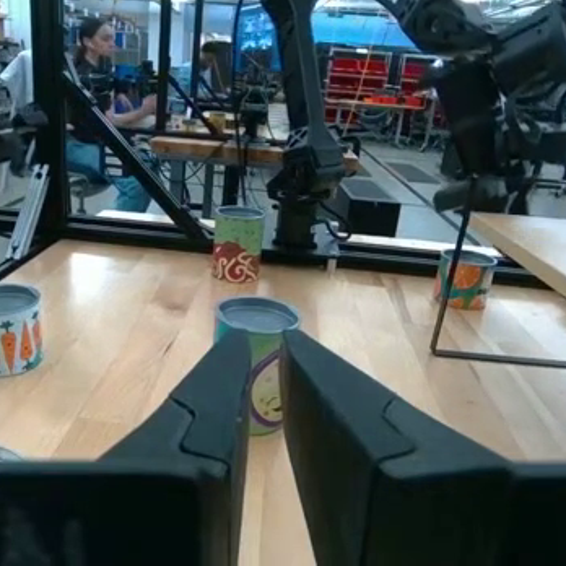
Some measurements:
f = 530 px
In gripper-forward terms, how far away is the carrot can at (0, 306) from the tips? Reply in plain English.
For the fingertips to be even with the carrot can at (0, 306), the arm must advance 30.5 cm.
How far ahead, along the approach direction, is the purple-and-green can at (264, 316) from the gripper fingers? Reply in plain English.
The forward distance from the fingertips along the gripper's pointing direction to the purple-and-green can at (264, 316) is 25.6 cm.
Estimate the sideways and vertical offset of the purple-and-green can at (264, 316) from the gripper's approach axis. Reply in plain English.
In the end effector's frame, pointing the fingers straight at the purple-and-green can at (264, 316) calls for a shift of 2.3 cm right and 11.3 cm down.
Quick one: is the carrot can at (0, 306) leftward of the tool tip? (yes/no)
yes
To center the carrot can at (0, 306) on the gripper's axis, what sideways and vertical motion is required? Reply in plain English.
In the end effector's frame, pointing the fingers straight at the carrot can at (0, 306) calls for a shift of 19.4 cm left and 12.8 cm down.
